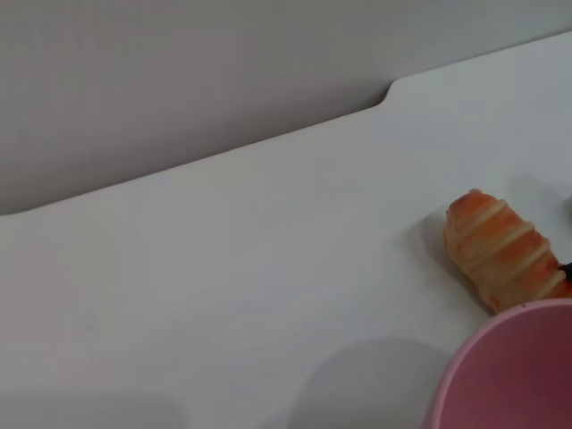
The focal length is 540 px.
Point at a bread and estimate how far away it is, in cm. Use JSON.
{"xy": [500, 251], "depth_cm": 33.8}
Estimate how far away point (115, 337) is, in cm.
27.8
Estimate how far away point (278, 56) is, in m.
0.392
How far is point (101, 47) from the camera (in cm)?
30.2
